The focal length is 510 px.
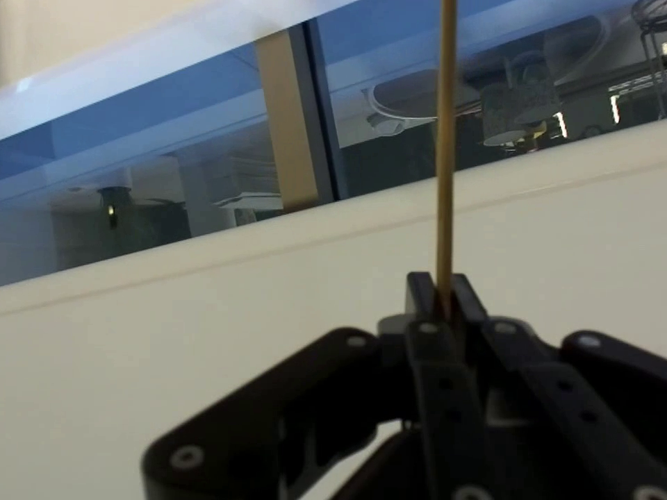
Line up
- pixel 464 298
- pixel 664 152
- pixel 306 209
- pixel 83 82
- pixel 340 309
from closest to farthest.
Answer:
pixel 464 298 < pixel 664 152 < pixel 340 309 < pixel 306 209 < pixel 83 82

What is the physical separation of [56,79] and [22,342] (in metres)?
0.348

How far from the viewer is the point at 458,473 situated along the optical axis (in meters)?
0.072

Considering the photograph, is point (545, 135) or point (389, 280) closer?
point (389, 280)

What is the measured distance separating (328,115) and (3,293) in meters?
0.503

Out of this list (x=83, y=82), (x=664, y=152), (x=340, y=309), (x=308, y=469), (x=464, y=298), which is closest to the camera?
(x=308, y=469)

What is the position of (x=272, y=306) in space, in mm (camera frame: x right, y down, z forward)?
(-66, 61, 553)

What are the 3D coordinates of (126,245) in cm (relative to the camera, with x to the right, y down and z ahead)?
(-50.9, -1.1, 126.0)

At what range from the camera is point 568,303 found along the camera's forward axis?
0.446m

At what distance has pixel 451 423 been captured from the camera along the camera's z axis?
86 mm

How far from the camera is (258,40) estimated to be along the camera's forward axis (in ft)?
1.960

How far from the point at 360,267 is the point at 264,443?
1.408 feet

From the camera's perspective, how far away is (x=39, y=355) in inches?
26.70

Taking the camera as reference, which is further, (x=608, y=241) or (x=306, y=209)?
(x=306, y=209)

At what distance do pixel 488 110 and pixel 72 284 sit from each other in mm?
848

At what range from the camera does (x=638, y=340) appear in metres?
0.426

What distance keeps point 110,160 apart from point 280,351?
56.8cm

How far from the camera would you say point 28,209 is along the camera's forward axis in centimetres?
114.0

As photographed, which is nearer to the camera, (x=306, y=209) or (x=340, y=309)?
(x=340, y=309)

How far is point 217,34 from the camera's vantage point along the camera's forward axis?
0.561 meters

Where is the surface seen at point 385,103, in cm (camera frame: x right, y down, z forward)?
(11.1, -31.0, 107.7)

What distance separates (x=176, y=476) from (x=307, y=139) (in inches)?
20.64

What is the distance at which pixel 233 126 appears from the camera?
2.800 ft
